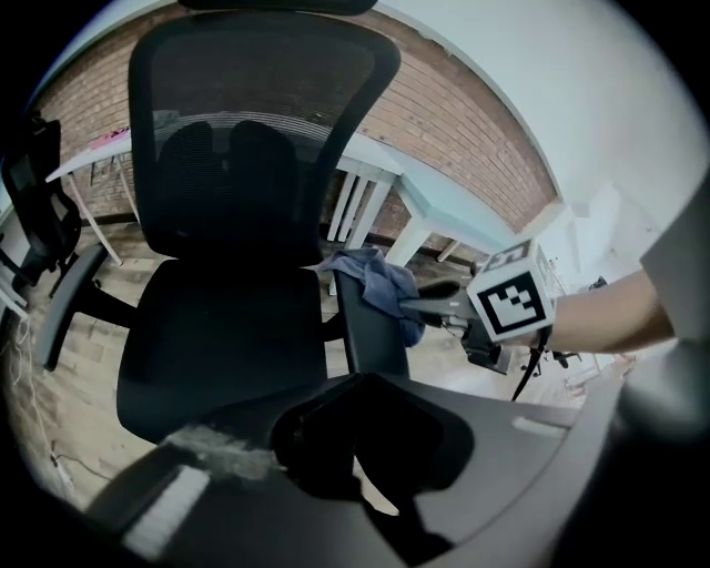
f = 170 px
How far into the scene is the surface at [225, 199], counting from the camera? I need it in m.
0.248 metres
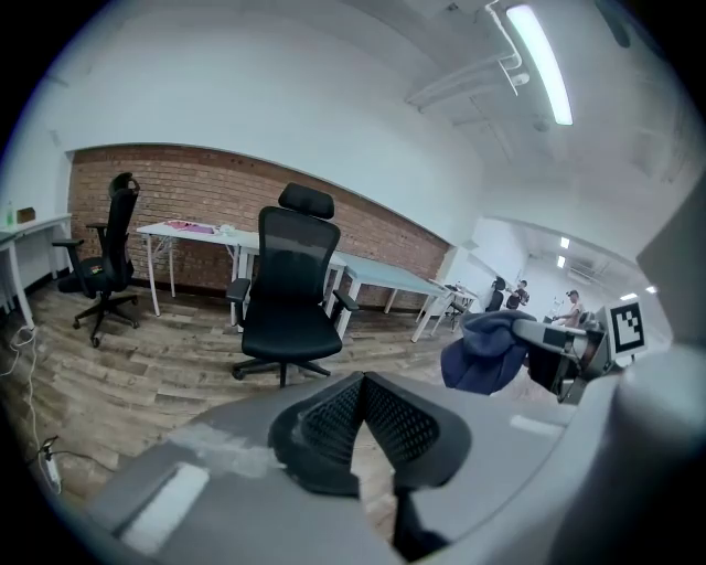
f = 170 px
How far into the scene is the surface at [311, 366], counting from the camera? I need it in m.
1.059 metres
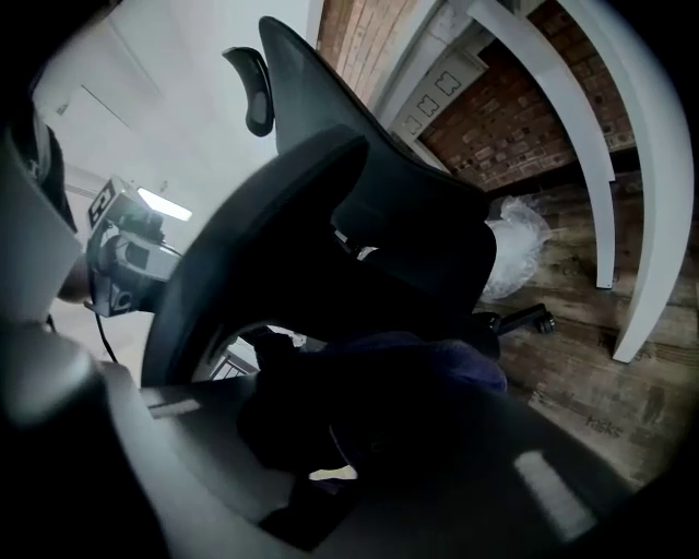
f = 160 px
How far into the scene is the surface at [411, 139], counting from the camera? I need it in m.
0.661 metres
